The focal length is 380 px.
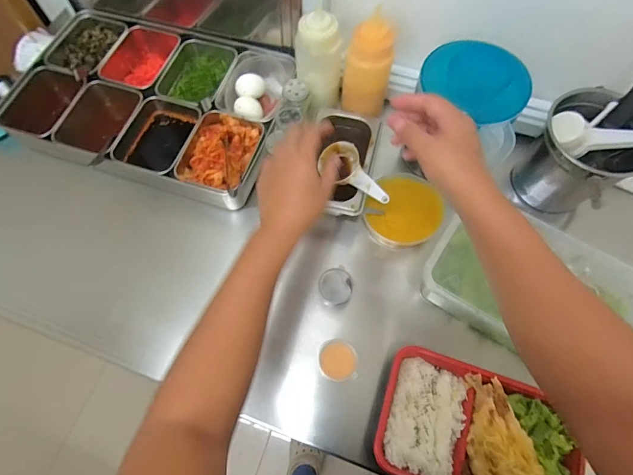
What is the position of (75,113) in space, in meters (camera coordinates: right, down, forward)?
(-0.402, -0.208, 0.614)

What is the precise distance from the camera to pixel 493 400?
0.454m

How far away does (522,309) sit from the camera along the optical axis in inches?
12.70

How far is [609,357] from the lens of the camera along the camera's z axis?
28.2cm

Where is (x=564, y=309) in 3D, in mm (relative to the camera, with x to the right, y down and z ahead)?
(193, 56, 304)

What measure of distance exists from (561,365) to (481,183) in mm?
157

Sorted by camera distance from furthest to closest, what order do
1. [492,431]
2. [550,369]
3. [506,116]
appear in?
[506,116]
[492,431]
[550,369]

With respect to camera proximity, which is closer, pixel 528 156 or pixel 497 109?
pixel 497 109

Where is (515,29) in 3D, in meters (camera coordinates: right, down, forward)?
(0.298, -0.313, 0.583)

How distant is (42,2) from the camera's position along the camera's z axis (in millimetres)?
796

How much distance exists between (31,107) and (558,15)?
0.841 metres

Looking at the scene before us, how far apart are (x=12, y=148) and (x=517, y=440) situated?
0.904 m

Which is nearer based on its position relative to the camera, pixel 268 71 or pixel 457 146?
pixel 457 146

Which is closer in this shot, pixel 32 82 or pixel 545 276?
pixel 545 276

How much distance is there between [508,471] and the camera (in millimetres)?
414

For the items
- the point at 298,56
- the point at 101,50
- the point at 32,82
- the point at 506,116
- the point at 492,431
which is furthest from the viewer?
the point at 101,50

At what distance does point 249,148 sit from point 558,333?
0.467 m

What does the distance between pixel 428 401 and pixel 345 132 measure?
0.397m

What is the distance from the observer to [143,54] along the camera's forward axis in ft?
2.279

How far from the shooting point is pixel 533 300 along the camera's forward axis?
31.7 centimetres

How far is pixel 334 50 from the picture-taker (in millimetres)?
538

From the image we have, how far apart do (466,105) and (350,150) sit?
159 mm

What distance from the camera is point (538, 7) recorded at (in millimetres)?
555
